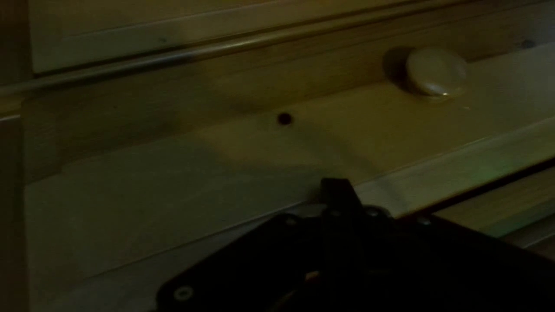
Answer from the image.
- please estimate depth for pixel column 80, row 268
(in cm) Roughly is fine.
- about 15cm
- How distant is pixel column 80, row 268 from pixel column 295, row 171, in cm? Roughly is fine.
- about 12cm
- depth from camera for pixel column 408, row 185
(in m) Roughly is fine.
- about 0.18m
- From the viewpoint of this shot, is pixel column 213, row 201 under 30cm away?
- yes
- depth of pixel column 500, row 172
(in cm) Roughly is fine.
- about 19cm
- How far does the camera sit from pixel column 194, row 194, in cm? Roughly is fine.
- about 17cm
